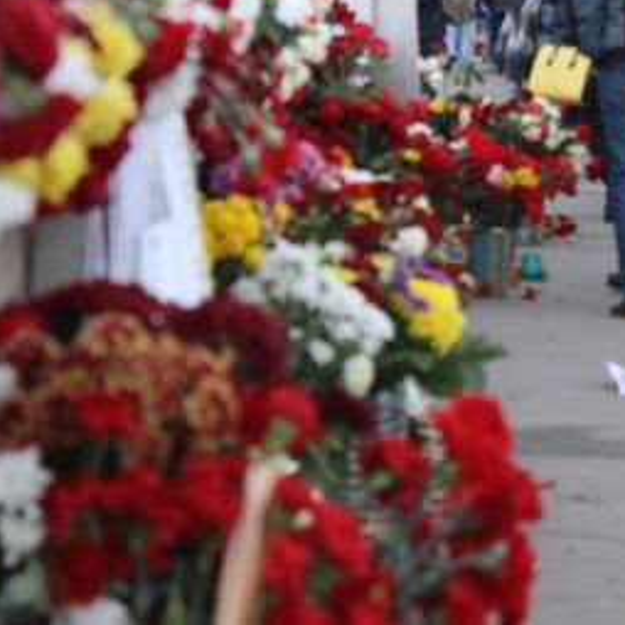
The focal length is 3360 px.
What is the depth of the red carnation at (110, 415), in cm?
505.5
